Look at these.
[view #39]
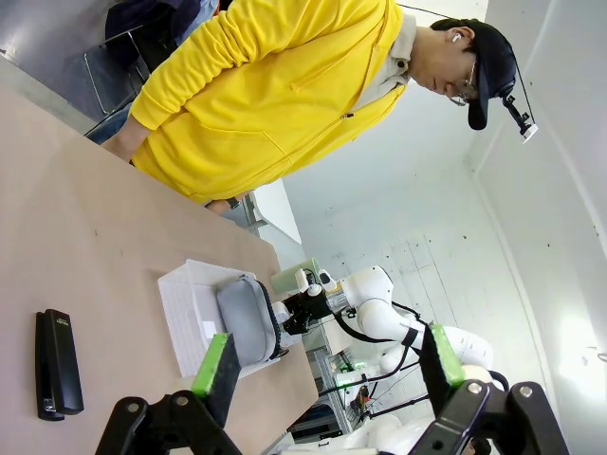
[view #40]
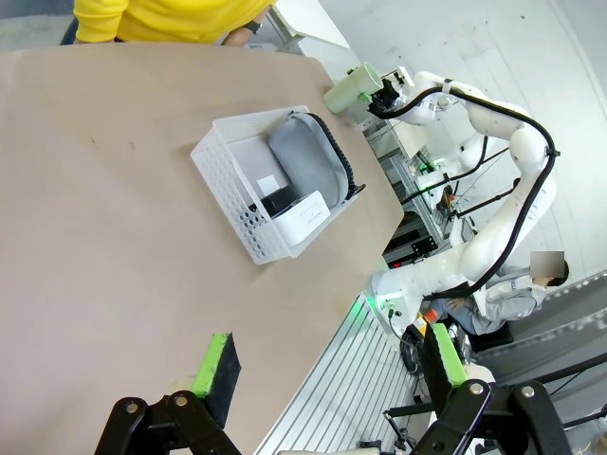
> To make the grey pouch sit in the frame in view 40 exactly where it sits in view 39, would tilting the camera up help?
Yes
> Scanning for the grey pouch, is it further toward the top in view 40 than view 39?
Yes
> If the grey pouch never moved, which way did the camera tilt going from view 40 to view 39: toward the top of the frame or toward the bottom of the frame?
Toward the top of the frame
